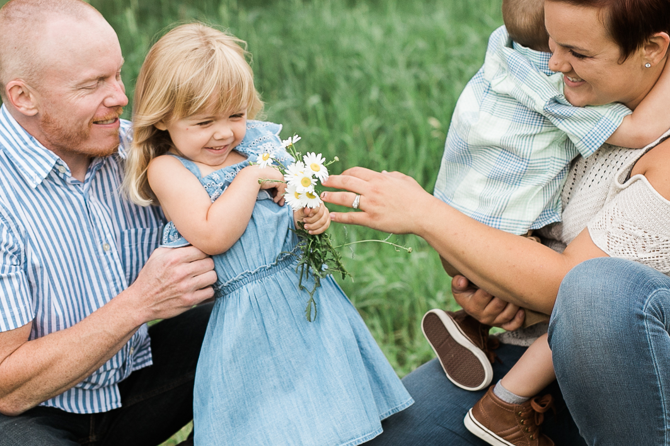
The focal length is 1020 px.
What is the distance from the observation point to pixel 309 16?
6.33 m

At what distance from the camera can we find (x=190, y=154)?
252cm

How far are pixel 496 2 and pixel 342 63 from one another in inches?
61.7

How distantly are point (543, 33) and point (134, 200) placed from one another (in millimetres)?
1129

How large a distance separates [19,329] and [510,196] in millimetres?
1256

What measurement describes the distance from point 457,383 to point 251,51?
3.47 meters

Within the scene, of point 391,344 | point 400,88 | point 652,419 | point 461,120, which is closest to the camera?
point 652,419

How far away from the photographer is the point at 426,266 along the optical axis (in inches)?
177

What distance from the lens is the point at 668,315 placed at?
2214 millimetres

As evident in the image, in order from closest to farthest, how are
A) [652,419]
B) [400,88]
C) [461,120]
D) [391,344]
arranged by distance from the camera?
[652,419] → [461,120] → [391,344] → [400,88]

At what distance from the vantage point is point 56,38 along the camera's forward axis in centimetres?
256

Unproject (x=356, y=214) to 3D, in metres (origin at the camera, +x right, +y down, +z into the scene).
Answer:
(0.05, -0.02, 2.41)

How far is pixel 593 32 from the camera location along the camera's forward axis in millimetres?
2290

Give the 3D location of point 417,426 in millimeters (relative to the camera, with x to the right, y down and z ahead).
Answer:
(218, 536, 2671)

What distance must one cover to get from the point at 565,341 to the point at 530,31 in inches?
33.5

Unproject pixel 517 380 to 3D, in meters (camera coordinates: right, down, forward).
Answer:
(0.45, 0.39, 2.51)

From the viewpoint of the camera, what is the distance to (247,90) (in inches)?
98.2

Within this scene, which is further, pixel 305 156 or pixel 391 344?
pixel 391 344

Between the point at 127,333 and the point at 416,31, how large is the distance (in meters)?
4.18

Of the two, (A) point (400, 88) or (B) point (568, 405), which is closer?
(B) point (568, 405)

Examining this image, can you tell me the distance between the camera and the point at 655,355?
218cm

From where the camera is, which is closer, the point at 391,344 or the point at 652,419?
the point at 652,419

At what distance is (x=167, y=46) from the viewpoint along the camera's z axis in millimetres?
2477
